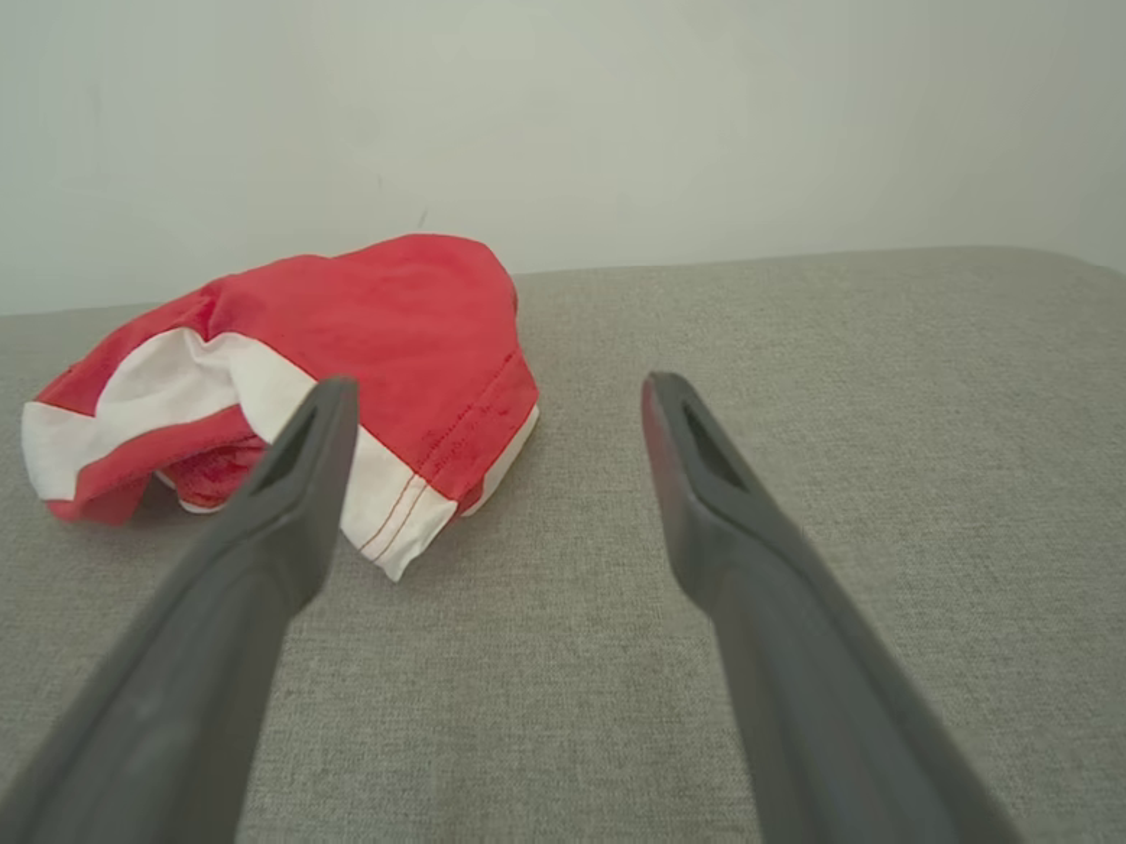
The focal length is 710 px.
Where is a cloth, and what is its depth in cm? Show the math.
Position in the image: (392, 314)
Opposite edges: (30, 479), (534, 381)
Size in pixels = sqrt((534 - 30)^2 + (479 - 381)^2) = 513 px
Real size: about 19.3 cm
Distance from the camera = focal length * real size / size in pixels = 710 * 19.3 / 513 = 26.7 cm
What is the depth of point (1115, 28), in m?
0.532
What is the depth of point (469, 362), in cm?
25.8
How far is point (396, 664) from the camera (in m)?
0.217
